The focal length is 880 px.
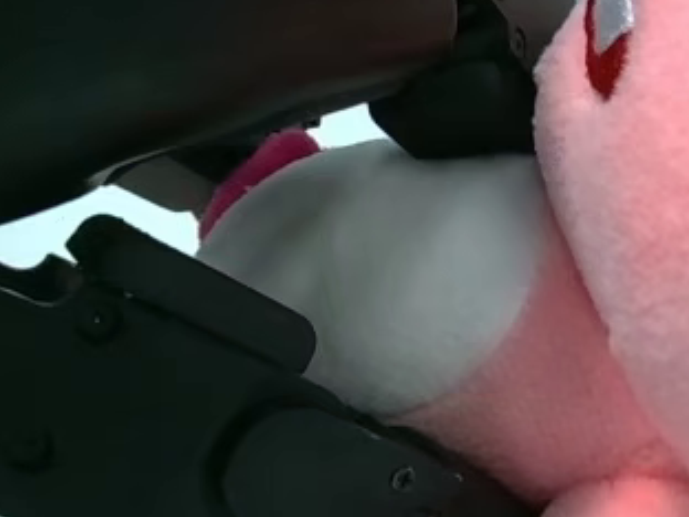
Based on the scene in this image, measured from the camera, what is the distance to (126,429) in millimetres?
85

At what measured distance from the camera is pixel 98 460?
0.275 ft

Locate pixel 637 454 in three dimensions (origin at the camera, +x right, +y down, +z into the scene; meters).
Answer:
(0.036, 0.024, 0.103)

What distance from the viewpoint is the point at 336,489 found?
0.093 metres

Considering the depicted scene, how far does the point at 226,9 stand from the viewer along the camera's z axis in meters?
0.073

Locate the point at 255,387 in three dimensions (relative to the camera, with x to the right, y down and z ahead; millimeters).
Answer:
(-9, 13, 90)

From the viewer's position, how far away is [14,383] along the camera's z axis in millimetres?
80

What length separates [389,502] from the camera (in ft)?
0.316

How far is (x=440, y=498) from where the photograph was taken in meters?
0.099

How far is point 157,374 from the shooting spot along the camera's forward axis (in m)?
0.086

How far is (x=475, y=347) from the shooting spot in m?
0.097

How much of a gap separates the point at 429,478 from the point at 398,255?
0.086ft

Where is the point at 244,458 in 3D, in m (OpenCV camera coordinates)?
(-0.010, 0.020, 0.088)
